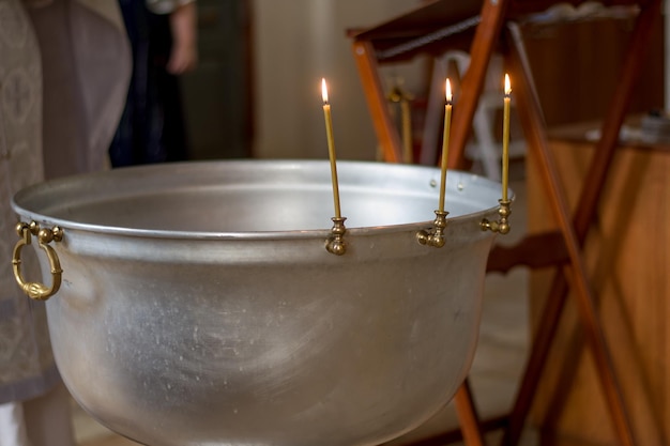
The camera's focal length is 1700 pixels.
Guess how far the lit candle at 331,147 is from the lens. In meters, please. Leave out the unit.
2.10

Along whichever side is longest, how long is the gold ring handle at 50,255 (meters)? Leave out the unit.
0.10

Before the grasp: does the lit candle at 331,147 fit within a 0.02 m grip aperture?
Yes

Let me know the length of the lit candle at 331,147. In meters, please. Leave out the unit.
0.17

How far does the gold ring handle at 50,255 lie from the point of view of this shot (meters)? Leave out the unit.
2.23

